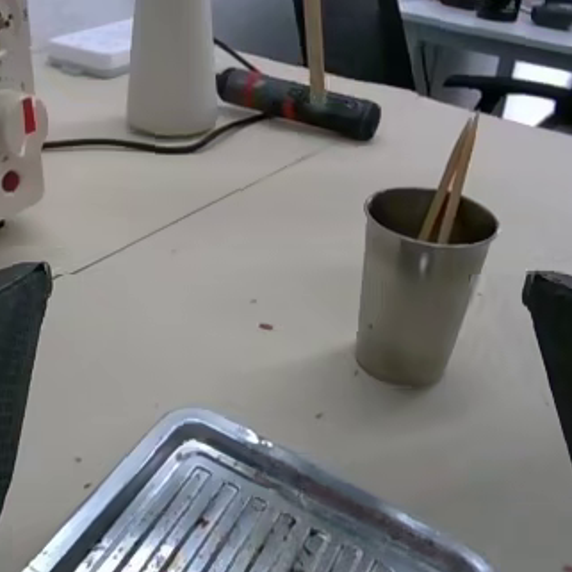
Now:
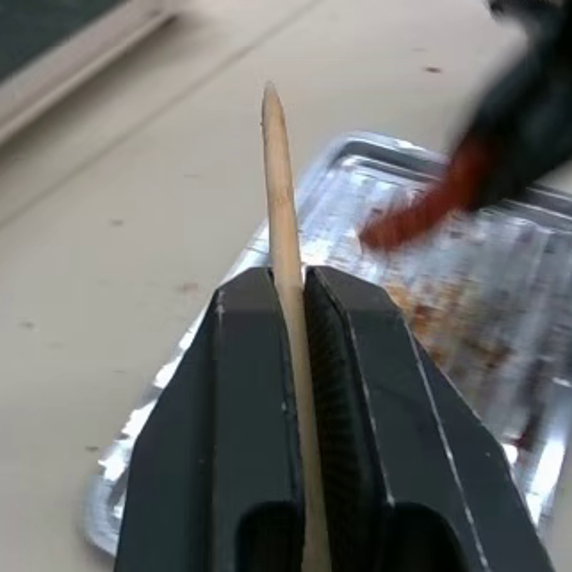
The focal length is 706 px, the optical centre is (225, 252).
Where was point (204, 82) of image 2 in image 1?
hidden
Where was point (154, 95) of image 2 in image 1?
out of view
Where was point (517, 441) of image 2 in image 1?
out of view
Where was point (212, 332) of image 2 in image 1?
on the gripper
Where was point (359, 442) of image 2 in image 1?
on the gripper
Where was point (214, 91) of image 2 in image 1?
hidden
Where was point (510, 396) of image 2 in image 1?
out of view
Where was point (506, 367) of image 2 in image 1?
out of view
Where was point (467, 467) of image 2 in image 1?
on the gripper
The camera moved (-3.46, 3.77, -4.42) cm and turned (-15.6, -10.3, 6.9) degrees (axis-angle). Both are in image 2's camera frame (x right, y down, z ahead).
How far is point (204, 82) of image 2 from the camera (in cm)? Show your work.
Same point in image 1: hidden, so can't triangulate
Estimated depth ≈ 43.8 cm
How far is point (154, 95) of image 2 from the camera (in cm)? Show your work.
Same point in image 1: out of view, so can't triangulate
Estimated depth ≈ 43.6 cm
